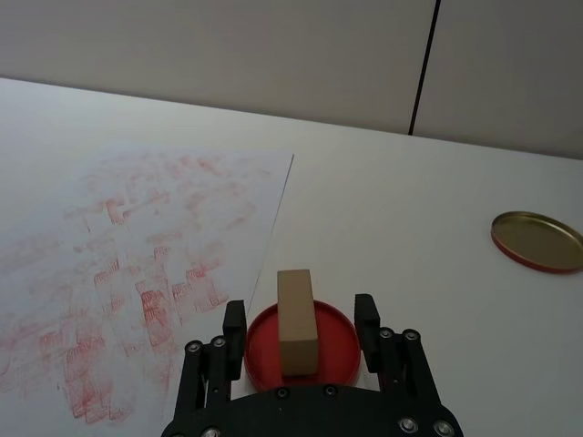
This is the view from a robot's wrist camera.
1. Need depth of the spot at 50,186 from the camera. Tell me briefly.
It's about 0.331 meters away.
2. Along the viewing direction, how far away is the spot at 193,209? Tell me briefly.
The camera is 0.309 meters from the spot at 193,209.
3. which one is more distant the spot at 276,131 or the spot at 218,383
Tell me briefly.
That would be the spot at 276,131.
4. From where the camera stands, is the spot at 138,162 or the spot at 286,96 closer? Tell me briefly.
The spot at 138,162, by the look of it.
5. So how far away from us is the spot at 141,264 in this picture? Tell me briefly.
0.256 meters.
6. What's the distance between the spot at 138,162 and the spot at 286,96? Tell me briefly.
Best guess: 0.206 meters.
